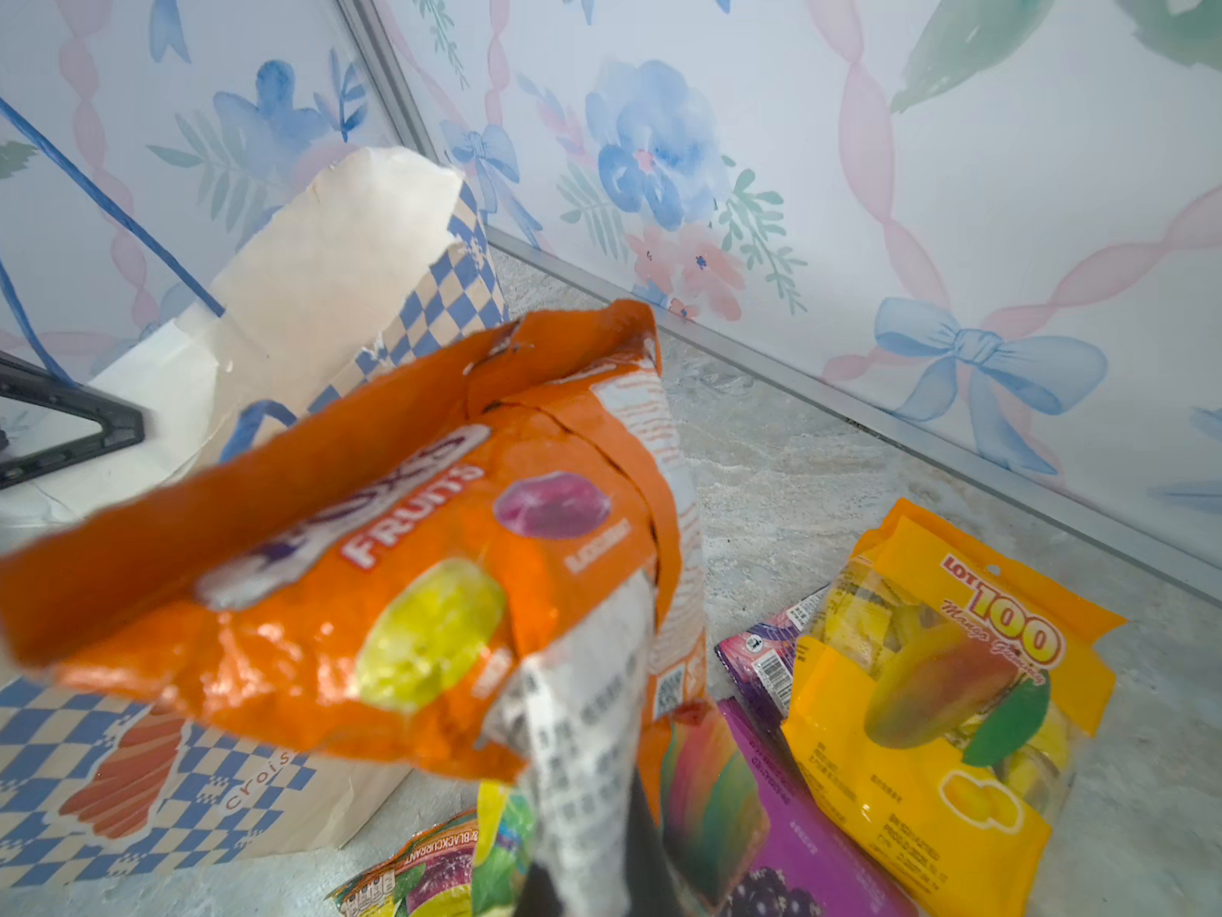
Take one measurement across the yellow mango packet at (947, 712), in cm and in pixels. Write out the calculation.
Real span ≈ 17.3 cm
Edges: (870, 853), (1028, 567)
Span in the image = √((1028 - 870)² + (853 - 567)²) = 327 px
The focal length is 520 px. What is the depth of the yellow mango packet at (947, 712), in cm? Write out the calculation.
Distance = focal length · real span / span in the image = 520 · 17.3 / 327 = 27.5 cm
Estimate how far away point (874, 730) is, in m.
0.270
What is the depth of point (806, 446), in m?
0.452
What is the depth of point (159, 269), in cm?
58.0
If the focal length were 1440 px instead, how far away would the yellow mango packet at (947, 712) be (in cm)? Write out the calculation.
Distance = focal length · real span / span in the image = 1440 · 17.3 / 327 = 76.2 cm
